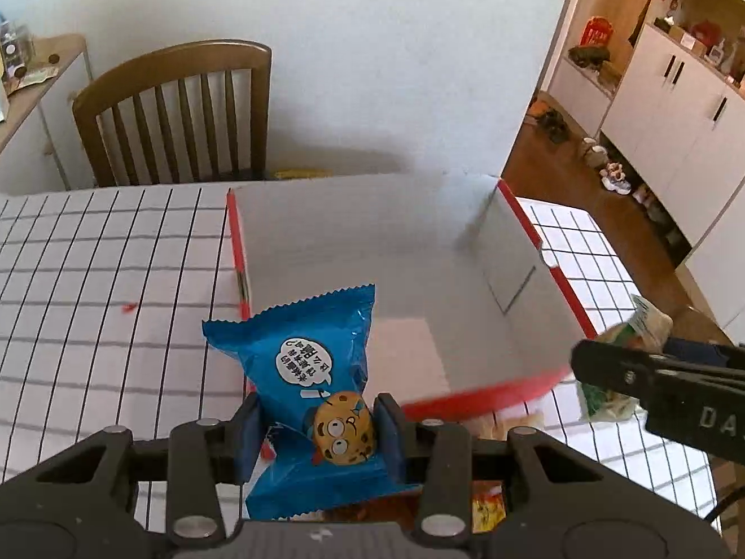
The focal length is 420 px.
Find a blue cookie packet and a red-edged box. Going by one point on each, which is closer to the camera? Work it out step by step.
Blue cookie packet: at (303, 359), depth ≈ 13.6 cm
Red-edged box: at (476, 328), depth ≈ 41.7 cm
Compare the depths: 13.6 < 41.7
Answer: blue cookie packet
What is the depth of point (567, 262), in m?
0.49
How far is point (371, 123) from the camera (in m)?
1.15
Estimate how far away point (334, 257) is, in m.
0.45
